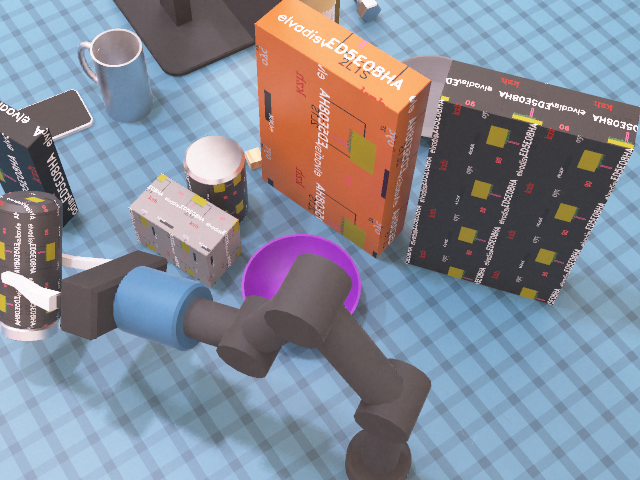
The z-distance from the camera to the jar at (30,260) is 95.4 cm.
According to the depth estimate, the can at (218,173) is 107.8 cm from the camera.
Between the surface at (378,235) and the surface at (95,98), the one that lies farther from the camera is the surface at (95,98).
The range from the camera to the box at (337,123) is 99.3 cm.
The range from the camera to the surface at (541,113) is 87.4 cm.
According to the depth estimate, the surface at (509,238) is 103.3 cm from the camera.
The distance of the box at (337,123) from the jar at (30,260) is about 35.7 cm.
